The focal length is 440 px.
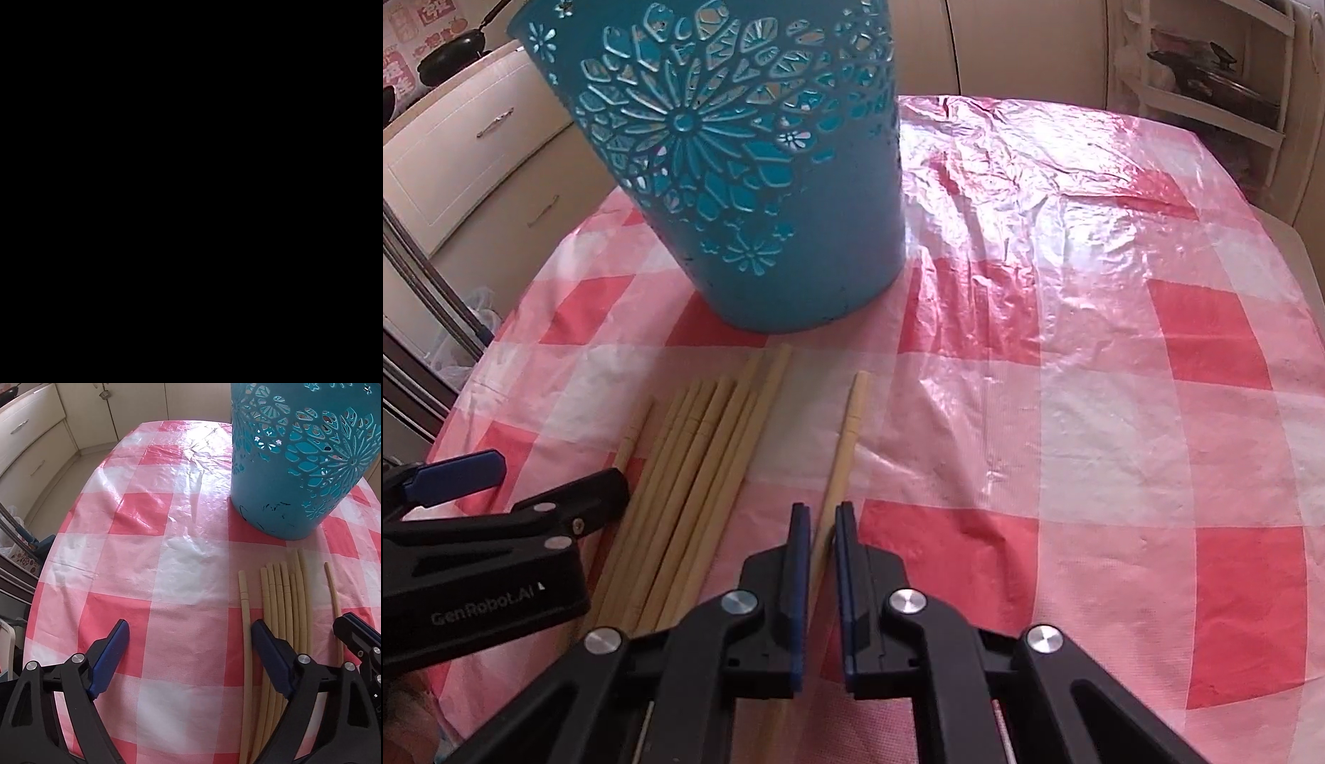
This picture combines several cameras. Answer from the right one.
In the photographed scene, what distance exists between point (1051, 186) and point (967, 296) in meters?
0.11

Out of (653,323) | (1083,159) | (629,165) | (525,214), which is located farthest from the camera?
(525,214)

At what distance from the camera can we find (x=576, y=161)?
41.23 inches

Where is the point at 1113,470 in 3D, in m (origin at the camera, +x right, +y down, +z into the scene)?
(0.083, 0.026, 0.120)

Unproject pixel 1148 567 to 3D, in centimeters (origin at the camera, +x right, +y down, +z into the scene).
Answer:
(8.8, 5.2, 9.9)

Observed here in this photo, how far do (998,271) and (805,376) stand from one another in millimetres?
95

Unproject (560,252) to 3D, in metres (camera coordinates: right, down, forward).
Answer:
(-0.227, -0.107, 0.278)

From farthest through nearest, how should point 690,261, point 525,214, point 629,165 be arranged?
point 525,214 > point 690,261 > point 629,165

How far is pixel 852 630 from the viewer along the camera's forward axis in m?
0.07

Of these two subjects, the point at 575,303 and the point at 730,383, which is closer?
the point at 730,383

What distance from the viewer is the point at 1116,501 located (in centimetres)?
11.3

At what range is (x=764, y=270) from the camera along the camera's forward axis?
0.495 feet

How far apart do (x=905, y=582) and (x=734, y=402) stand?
0.328 ft

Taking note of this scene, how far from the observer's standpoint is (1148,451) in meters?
0.12

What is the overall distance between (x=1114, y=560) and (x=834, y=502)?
0.09 m

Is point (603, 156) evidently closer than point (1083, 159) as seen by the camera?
Yes

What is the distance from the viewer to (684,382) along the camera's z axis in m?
0.18

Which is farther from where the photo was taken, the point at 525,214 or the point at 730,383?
the point at 525,214

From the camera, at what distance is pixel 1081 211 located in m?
0.20

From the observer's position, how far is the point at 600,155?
0.12m

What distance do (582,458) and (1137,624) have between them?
215 mm

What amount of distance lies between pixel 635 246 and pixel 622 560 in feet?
0.70

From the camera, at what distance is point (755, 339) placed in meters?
0.18
